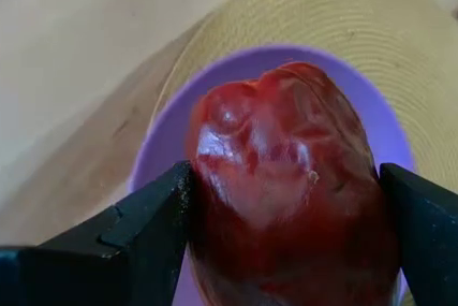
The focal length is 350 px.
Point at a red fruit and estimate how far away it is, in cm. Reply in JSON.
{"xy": [295, 249], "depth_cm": 8.5}
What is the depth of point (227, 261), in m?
0.090
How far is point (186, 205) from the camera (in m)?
0.091
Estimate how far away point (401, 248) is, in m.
0.092
